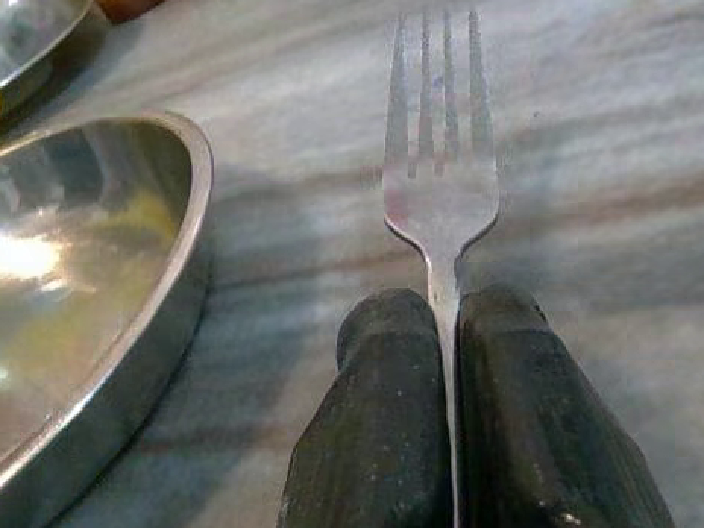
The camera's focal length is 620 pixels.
Which of the steel fork @ (439, 164) or the spot at pixel (697, 275) is the shorter distance from the camera?
spot at pixel (697, 275)

Which is more close to camera, the spot at pixel (191, 211) or the spot at pixel (377, 474)?
spot at pixel (377, 474)

Estimate the camera's range to the spot at pixel (363, 421). Use cm.
6.4

Depth of the spot at pixel (64, 284) from the viewer, in cm?
16.9

The spot at pixel (20, 144) — depth, in cm?
18.7

what is distance between the spot at pixel (697, 275) and the steel fork @ (439, 164)
Use cm.
6.5

Estimate the distance from the camera to the spot at pixel (258, 414). Use cm.
11.7

